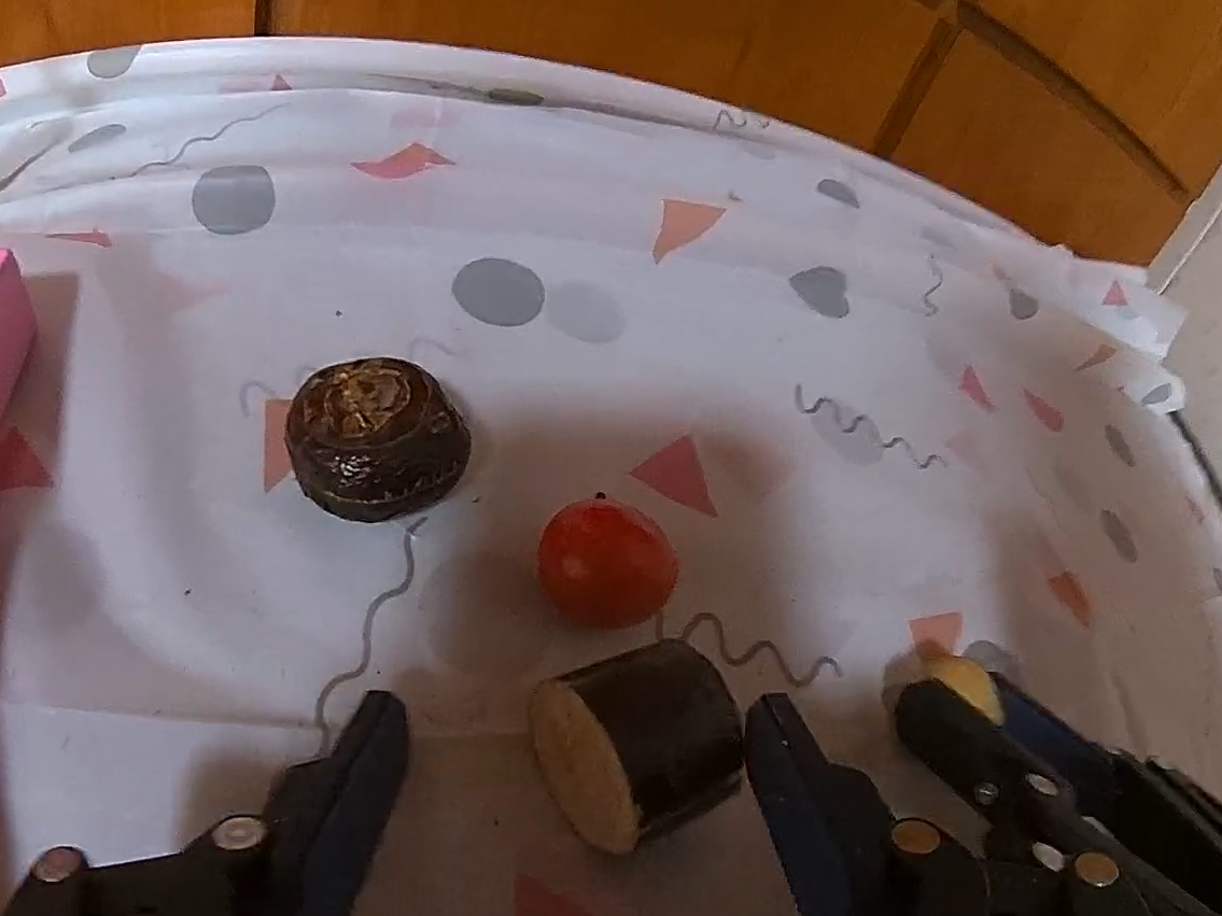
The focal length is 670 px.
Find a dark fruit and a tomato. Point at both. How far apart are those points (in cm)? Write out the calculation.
Dark fruit: at (379, 444), depth ≈ 13.8 cm
Tomato: at (607, 560), depth ≈ 13.8 cm
Difference in the image plane ≈ 5.5 cm
Depth difference = 13.8 - 13.8 = 0.0 cm
Distance = √(difference in the image plane² + depth difference²) = √(5.5² + 0.0²) = 5.5 cm
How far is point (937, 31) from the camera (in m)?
0.281
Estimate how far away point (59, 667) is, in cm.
10.2
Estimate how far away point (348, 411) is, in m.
0.139
